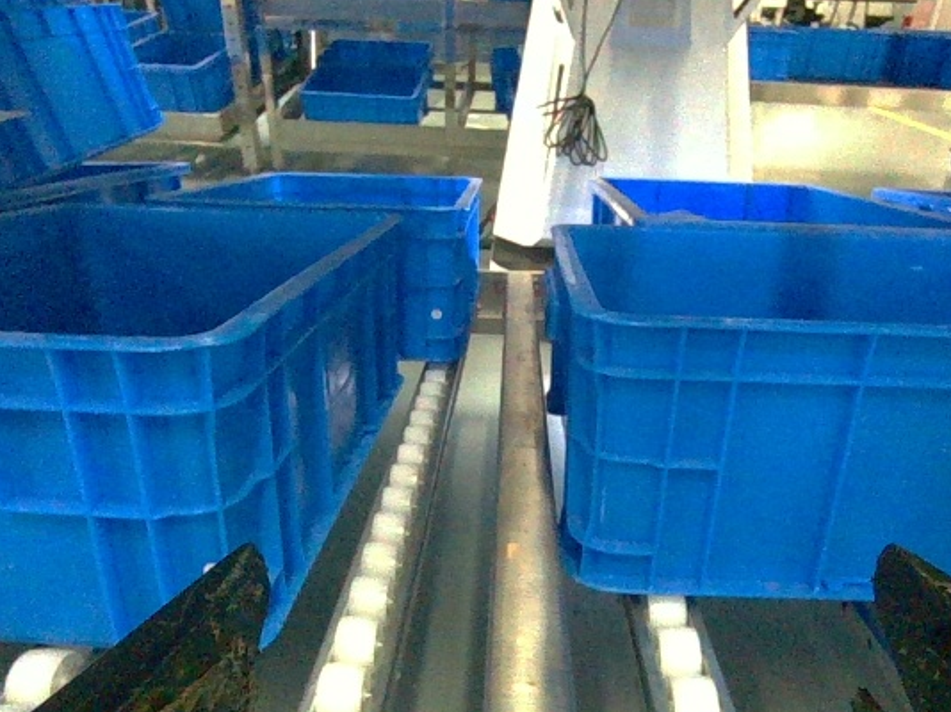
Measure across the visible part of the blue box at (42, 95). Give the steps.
True size ≈ 18.7 cm
Endpoints: (39, 9), (45, 173)
Apparent size = √((45 − 39)² + (173 − 9)²) = 164 px
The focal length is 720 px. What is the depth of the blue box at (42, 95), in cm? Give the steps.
Depth = focal length × true size ÷ apparent size = 720 × 18.7 ÷ 164 = 82.1 cm
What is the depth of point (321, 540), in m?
0.43
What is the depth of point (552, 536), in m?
0.44
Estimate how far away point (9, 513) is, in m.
0.31
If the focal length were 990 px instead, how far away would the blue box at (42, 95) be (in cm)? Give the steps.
Depth = focal length × true size ÷ apparent size = 990 × 18.7 ÷ 164 = 112.9 cm
